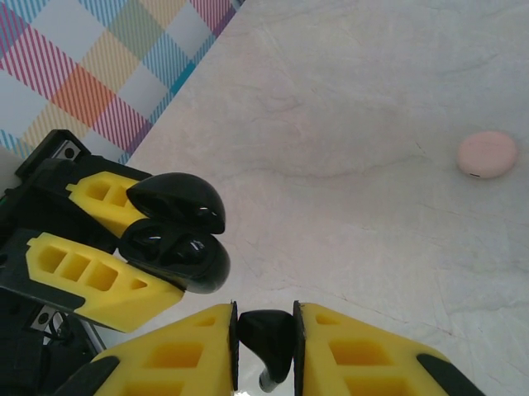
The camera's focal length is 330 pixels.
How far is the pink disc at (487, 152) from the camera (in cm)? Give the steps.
True span: about 4.8 cm
Endpoints: (486, 178), (489, 131)
Apparent span = sqrt((489 - 486)^2 + (178 - 131)^2) = 47 px
Distance = focal length * true span / apparent span = 330 * 4.8 / 47 = 33.7 cm
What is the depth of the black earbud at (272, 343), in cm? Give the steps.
True span: about 1.9 cm
Endpoints: (257, 310), (287, 374)
Apparent span = sqrt((287 - 257)^2 + (374 - 310)^2) = 71 px
Distance = focal length * true span / apparent span = 330 * 1.9 / 71 = 8.8 cm
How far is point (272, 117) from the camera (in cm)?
51.4
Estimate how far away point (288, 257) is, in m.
0.392
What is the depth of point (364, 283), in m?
0.336
